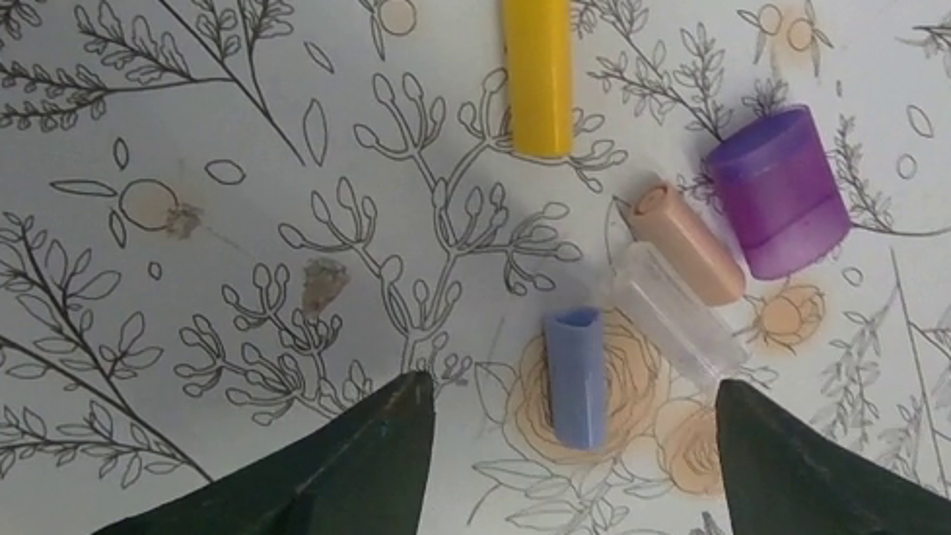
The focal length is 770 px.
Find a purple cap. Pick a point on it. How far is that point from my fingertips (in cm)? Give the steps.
Where the fingertips would meet: at (572, 395), depth ≈ 14.9 cm
Purple cap: at (771, 174), depth ≈ 16.2 cm
Ahead = object depth - fingertip depth = 16.2 - 14.9 = 1.3 cm
Right of the fingertips ≈ 4.2 cm
Down from the fingertips ≈ -4.5 cm
Total distance = √(ahead² + right² + down²) = √(1.3² + 4.2² + (-4.5)²) = 6.3 cm
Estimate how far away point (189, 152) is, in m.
0.132
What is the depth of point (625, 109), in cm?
15.9
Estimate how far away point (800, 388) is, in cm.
20.2
